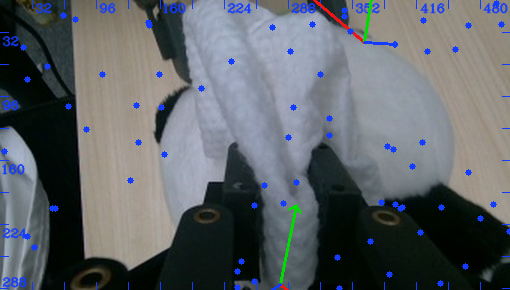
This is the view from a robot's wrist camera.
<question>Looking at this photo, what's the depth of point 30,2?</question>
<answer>It's 977 mm away.</answer>
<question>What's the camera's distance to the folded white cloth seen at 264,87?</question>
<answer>Close to 89 mm.</answer>
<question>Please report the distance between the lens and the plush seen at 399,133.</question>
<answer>I'd say 135 mm.</answer>
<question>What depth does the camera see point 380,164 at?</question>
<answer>Point 380,164 sits about 115 mm away.</answer>
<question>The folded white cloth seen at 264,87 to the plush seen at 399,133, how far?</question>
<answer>Around 74 mm, point to point.</answer>
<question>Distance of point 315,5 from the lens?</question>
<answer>I'd say 188 mm.</answer>
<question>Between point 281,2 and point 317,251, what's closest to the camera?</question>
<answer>Point 317,251, I think.</answer>
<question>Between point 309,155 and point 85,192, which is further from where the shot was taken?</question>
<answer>Point 85,192, by depth.</answer>
